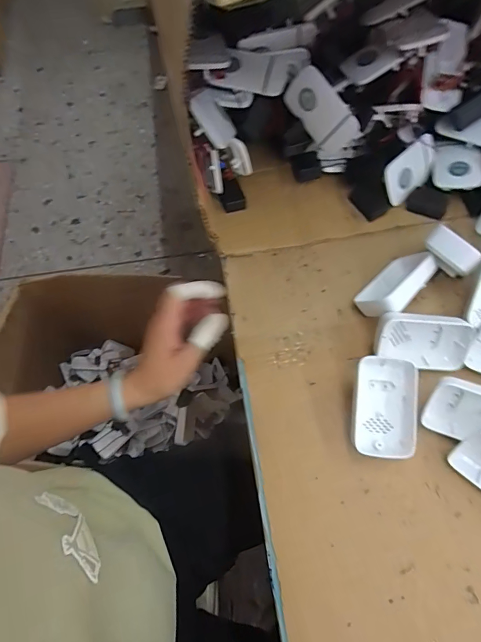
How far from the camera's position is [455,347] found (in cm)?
42.7

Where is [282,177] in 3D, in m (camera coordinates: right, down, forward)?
(0.059, -0.200, 0.553)

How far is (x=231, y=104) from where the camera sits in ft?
1.626

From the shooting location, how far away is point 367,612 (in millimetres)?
328

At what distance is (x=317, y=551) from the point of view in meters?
0.355

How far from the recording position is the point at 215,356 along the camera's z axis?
1.175 meters

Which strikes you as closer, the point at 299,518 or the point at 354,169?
the point at 299,518

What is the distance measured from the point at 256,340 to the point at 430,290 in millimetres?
220

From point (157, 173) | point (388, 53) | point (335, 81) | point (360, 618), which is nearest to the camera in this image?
point (360, 618)

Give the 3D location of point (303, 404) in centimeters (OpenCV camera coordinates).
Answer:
(6.9, 9.1, 42.0)

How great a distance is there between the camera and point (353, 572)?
0.344 metres

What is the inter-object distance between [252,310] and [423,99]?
0.351 metres

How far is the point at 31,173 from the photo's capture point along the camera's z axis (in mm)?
1695

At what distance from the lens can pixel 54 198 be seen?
62.57 inches

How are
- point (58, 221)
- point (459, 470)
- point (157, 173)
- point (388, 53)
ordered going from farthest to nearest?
point (157, 173) > point (58, 221) > point (388, 53) > point (459, 470)

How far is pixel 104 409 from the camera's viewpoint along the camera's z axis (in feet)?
1.384

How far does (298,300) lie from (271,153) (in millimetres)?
221

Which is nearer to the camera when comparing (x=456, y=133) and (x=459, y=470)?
(x=459, y=470)

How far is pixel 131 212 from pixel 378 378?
1.399 m

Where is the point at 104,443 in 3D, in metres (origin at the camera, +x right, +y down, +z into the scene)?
(-0.290, 0.262, 0.824)

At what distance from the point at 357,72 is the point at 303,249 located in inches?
8.60

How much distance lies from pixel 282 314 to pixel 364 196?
21.0cm

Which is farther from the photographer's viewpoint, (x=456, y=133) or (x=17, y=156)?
(x=17, y=156)
